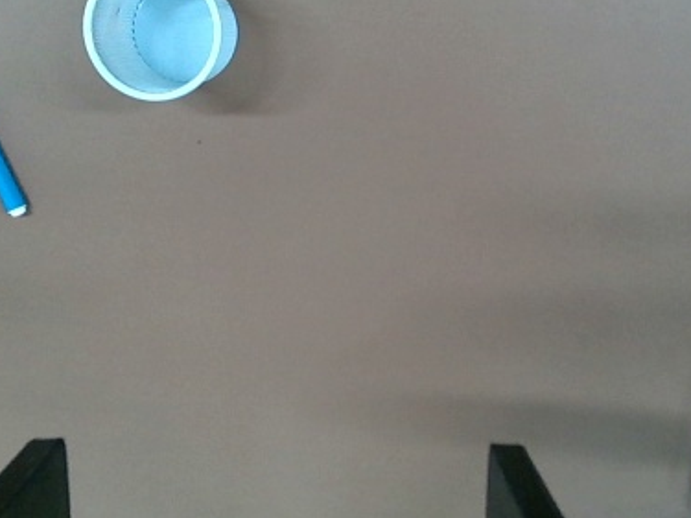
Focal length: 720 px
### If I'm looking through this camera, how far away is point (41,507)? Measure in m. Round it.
0.14 meters.

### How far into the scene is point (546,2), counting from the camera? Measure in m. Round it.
0.53 meters.

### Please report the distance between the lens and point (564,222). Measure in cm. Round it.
59 centimeters.

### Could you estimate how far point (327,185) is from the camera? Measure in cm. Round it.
58 centimeters.

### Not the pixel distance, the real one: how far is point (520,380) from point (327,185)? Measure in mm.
240 millimeters.

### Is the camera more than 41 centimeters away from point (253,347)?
Yes.

